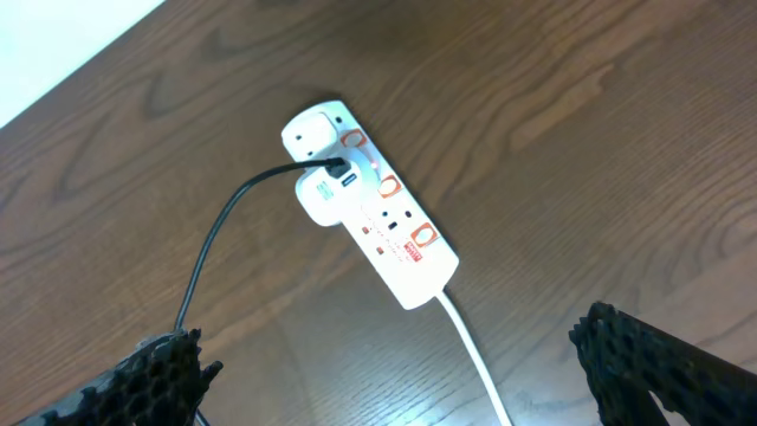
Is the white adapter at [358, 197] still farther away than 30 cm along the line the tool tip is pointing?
No.
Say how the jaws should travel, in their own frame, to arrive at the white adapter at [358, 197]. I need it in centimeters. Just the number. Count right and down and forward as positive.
(-1.5, 5.3, 22.9)
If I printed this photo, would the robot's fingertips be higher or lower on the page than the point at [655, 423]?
Higher.
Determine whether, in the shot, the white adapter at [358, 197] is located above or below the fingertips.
Above.
